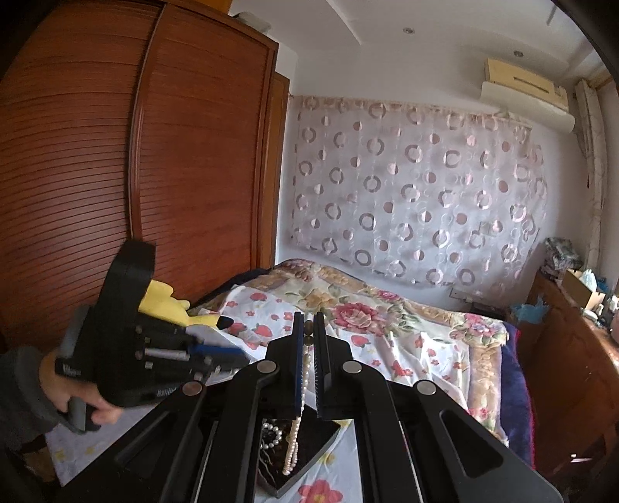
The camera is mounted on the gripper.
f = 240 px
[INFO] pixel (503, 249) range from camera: 56 inches
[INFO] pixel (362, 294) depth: 51 inches
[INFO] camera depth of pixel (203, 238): 41 inches
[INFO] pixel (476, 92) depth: 46 inches
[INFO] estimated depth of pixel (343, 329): 38 inches
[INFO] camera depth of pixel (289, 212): 91 inches
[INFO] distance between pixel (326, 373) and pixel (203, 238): 43 inches
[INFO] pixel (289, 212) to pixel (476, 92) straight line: 82 inches
